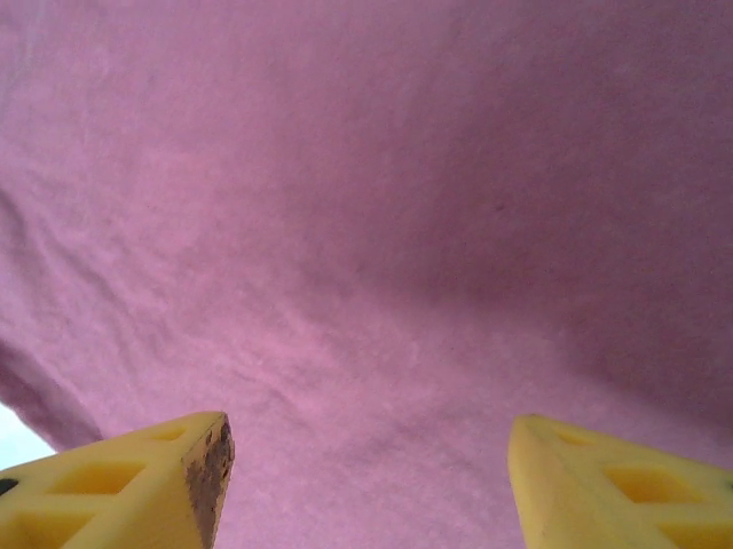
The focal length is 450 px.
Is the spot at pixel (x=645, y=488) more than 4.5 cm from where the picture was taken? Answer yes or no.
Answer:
Yes.
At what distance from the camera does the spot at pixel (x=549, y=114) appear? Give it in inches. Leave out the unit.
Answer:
4.0
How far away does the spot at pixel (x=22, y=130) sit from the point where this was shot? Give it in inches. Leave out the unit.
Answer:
7.6
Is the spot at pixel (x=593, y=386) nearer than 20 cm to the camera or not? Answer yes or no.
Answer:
Yes.
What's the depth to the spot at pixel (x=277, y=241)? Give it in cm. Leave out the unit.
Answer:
14.3
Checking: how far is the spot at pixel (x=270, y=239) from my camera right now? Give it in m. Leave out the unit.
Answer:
0.144
